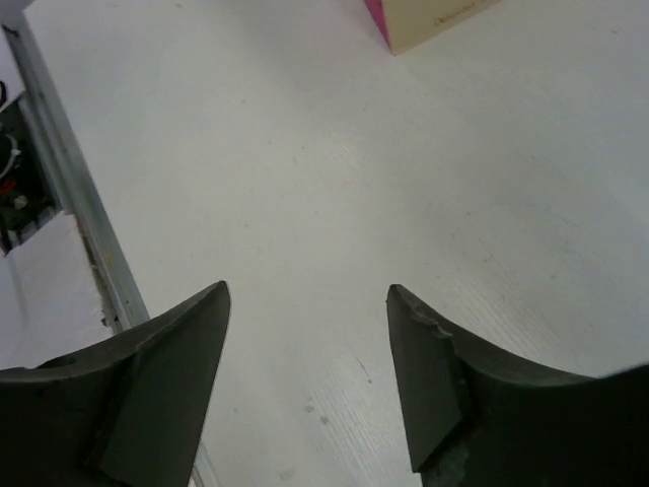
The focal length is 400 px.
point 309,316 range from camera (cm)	34
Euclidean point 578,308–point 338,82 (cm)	29
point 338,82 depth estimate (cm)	40
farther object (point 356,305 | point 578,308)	point 356,305
